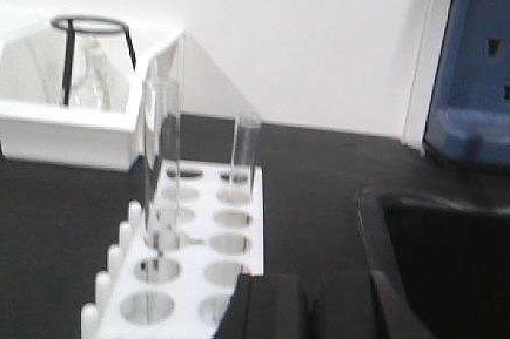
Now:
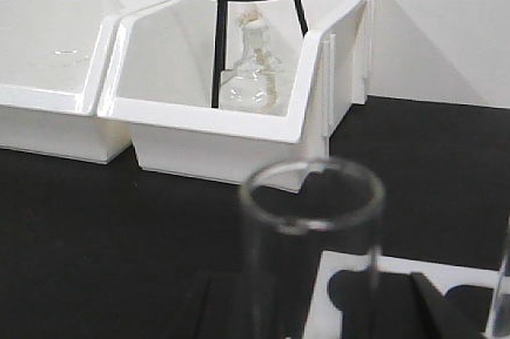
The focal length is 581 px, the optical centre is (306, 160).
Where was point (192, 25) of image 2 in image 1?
[40, 50]
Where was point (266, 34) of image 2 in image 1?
[103, 59]
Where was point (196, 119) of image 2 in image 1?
[54, 115]
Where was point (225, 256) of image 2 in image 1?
[82, 204]
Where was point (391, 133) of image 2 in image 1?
[197, 135]
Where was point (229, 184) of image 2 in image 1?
[77, 166]
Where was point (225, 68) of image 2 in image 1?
[71, 83]
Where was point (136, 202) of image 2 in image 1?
[6, 175]
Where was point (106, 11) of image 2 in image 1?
out of view
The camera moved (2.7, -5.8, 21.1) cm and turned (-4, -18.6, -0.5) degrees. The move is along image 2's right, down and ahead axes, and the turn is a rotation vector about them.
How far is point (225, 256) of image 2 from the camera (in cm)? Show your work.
In image 1: (82, 204)
Lens distortion: small
Without the rotation = (82, 204) rotated by (4, 18.6, 0.5) degrees = (281, 160)
Disparity in y = 160 - 256 = -96 px
Pixels from centre = 160 - 160 = 0 px
Depth = (focal length · move down - pixels from centre · move ahead) / disparity = (581 · (-5.8) - 0 · 21.1) / (-96) = (-3369.8 - 0) / (-96) = -3369.8 / (-96) = 35.1 cm
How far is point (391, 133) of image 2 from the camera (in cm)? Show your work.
In image 1: (197, 135)
Lens distortion: small
Without the rotation = (197, 135) rotated by (4, 18.6, 0.5) degrees = (388, 94)
Disparity in y = 94 - 133 = -39 px
Pixels from centre = 94 - 160 = -66 px
Depth = (focal length · move down - pixels from centre · move ahead) / disparity = (581 · (-5.8) - (-66) · 21.1) / (-39) = (-3369.8 - (-1392.6)) / (-39) = -1977.2 / (-39) = 50.7 cm
